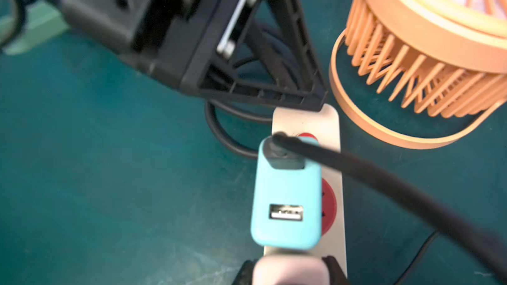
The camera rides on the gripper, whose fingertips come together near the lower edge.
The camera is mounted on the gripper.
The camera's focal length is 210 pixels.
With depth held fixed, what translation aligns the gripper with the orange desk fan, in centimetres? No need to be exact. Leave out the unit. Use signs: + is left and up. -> [-10, 9]
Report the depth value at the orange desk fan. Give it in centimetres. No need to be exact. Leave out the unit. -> 11
